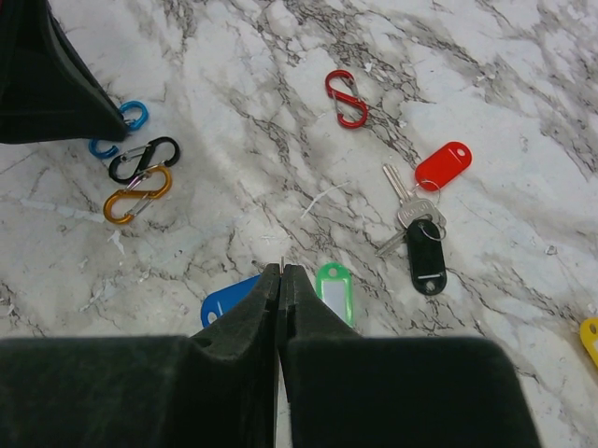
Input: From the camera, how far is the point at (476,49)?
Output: 28.8 cm.
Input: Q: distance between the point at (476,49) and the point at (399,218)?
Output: 16.0 cm.
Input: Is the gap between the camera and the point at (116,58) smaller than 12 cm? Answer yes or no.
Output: No.
